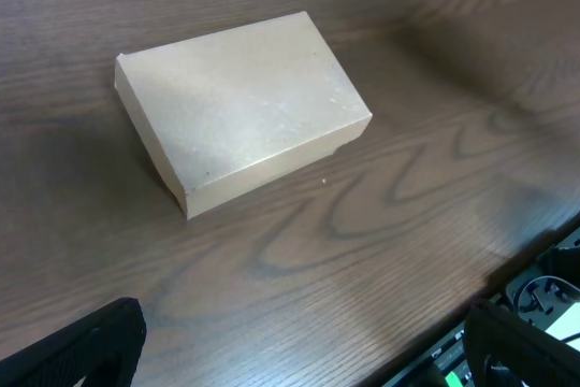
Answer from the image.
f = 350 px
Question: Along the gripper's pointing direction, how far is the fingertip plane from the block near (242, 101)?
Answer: 24.5 centimetres

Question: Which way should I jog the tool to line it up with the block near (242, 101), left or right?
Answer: left

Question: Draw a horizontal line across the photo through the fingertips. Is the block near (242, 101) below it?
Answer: no

